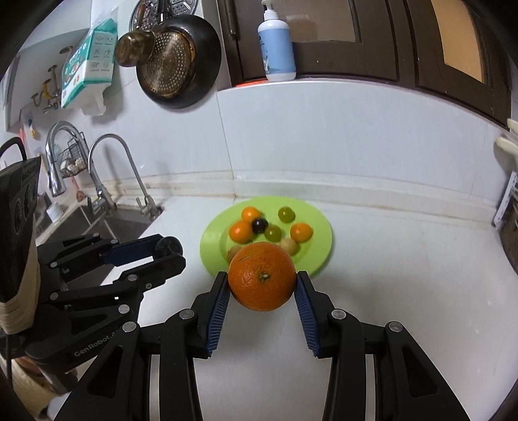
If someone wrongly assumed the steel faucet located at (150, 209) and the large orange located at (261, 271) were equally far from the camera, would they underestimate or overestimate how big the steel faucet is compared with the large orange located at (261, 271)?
underestimate
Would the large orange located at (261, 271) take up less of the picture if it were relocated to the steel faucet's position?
yes
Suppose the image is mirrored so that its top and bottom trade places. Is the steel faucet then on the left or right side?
left
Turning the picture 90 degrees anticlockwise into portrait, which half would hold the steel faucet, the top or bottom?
bottom
